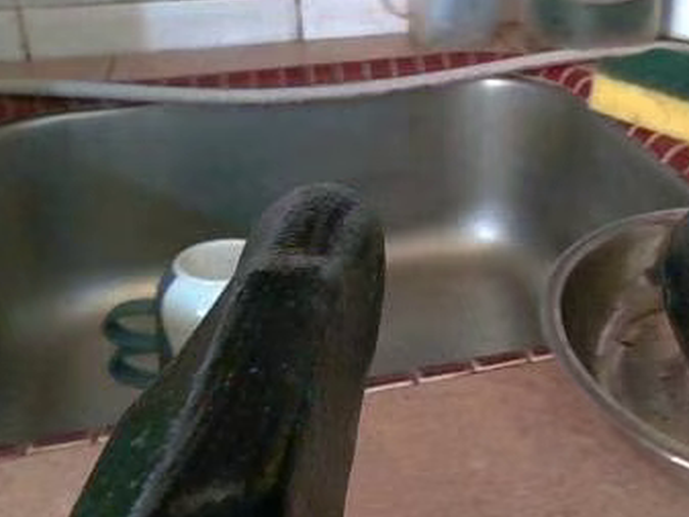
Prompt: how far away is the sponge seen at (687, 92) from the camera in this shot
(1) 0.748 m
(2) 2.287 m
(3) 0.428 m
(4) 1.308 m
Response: 3

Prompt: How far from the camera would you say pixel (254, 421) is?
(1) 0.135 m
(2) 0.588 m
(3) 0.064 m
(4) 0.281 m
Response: 3

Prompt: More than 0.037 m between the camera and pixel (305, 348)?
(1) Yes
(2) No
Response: 1

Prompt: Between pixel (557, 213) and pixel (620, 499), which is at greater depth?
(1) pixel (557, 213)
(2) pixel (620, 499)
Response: 1

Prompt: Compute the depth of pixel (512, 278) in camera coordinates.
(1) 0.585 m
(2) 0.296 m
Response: 1

